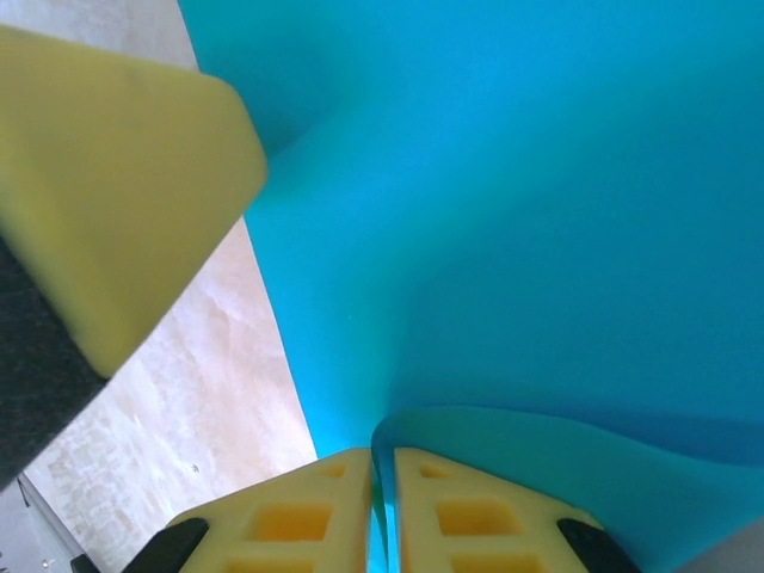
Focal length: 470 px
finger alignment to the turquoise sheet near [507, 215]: right by 2 centimetres / up by 5 centimetres
